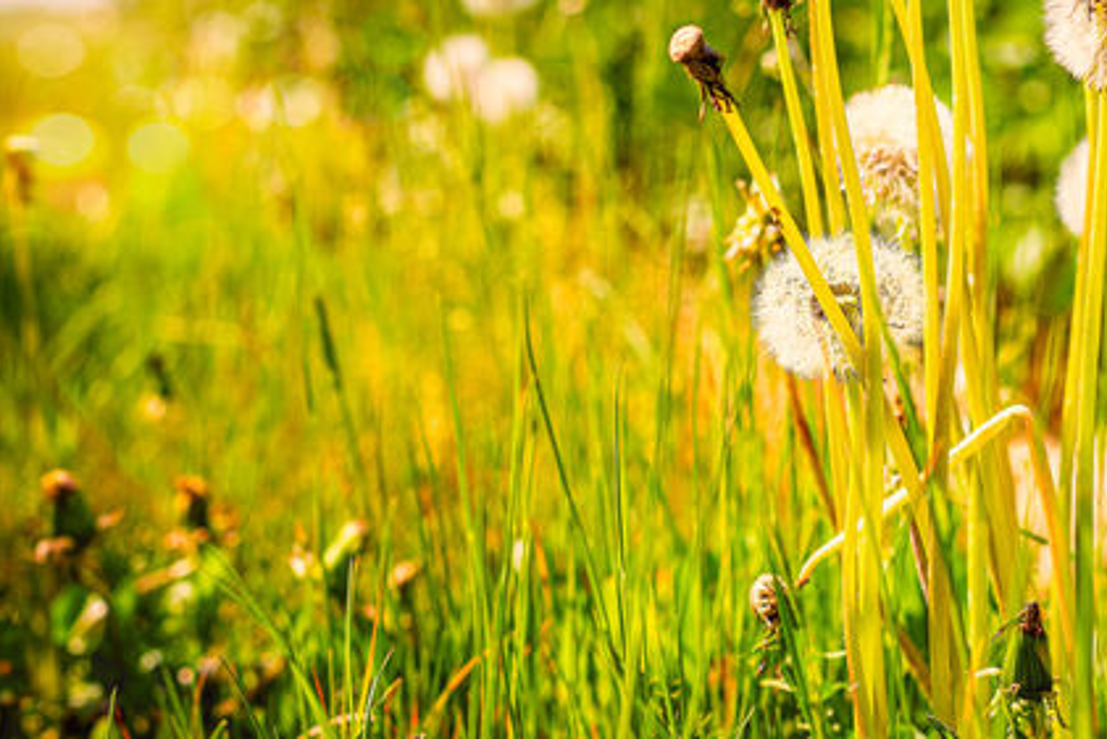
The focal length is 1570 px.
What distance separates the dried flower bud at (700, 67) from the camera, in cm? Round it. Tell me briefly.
From the lens, the dried flower bud at (700, 67) is about 36 cm away.

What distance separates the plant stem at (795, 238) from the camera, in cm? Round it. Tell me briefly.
From the lens, the plant stem at (795, 238) is about 37 cm away.

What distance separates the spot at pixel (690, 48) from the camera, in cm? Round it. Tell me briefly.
From the lens, the spot at pixel (690, 48) is about 36 cm away.

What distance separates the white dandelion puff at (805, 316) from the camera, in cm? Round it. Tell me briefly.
From the lens, the white dandelion puff at (805, 316) is about 41 cm away.

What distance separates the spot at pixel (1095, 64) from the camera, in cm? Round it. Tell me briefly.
From the lens, the spot at pixel (1095, 64) is about 37 cm away.

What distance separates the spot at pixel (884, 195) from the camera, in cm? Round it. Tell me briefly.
From the lens, the spot at pixel (884, 195) is about 46 cm away.

